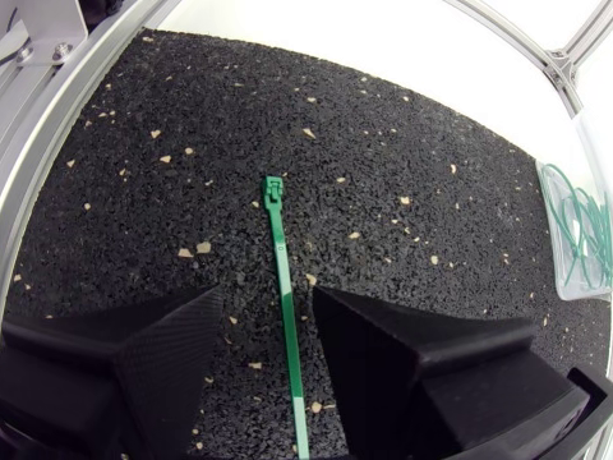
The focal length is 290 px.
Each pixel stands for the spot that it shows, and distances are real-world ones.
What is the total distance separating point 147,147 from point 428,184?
0.16 meters

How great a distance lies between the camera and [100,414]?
35 millimetres

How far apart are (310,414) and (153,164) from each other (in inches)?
5.38

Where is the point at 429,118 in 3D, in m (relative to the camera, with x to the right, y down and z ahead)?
(0.090, -0.077, 0.183)

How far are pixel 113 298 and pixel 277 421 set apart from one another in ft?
0.29

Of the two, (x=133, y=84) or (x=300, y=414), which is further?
(x=133, y=84)

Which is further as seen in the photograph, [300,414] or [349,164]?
[349,164]

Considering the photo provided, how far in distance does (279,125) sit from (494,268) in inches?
6.26

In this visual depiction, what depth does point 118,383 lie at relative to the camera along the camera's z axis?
0.04m

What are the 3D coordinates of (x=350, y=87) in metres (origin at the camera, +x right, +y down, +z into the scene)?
(0.031, -0.092, 0.172)

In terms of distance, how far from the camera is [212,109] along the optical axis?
141mm

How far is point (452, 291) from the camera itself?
0.14m

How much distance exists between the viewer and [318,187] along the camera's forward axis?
0.465 feet

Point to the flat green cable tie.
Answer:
(282, 275)

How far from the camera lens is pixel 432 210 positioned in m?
0.16

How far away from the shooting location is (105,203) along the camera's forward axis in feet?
0.36

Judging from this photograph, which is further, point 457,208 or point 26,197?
point 457,208

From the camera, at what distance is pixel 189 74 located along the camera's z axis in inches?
5.73
